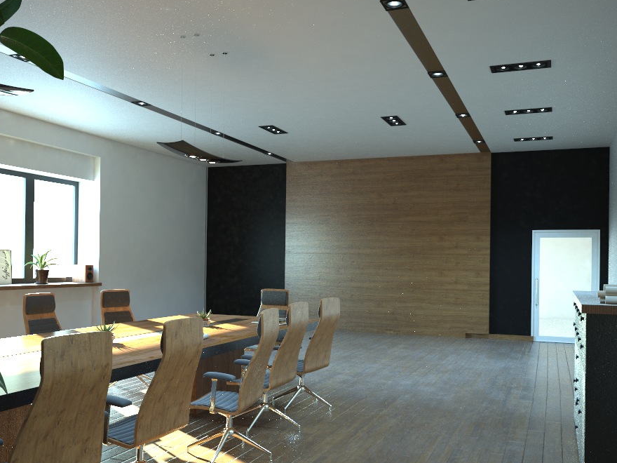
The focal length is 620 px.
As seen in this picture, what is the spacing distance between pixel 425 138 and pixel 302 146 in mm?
2416

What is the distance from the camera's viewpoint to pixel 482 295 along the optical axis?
12302 millimetres

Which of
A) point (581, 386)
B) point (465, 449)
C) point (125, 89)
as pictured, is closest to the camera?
point (581, 386)

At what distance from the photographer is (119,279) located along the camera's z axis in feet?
39.0

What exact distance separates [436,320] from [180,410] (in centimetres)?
938

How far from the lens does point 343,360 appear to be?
9260 millimetres

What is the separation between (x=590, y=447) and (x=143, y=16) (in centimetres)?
507

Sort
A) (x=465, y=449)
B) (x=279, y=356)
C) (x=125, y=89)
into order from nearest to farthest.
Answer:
(x=465, y=449) < (x=279, y=356) < (x=125, y=89)

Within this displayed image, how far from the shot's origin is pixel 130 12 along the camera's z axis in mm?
5719

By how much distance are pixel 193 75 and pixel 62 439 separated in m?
5.48

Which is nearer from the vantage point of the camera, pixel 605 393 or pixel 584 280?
pixel 605 393

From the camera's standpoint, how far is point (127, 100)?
8.85 m

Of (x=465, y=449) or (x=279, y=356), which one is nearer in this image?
(x=465, y=449)

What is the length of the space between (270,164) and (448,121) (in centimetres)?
541

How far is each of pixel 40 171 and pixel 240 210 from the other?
5109mm

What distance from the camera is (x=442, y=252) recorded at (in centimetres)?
1265

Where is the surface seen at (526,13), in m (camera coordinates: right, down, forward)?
(1.94, -1.94, 5.63)

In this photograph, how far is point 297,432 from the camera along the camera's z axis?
530 cm

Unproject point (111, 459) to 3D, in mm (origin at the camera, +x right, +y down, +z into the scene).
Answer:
(-1458, 1681, 4517)

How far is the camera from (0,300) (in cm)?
948

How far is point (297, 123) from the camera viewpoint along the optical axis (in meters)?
10.1

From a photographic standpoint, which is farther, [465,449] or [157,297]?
[157,297]

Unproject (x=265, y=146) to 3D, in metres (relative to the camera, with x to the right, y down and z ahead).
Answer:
(-0.84, -1.64, 12.21)
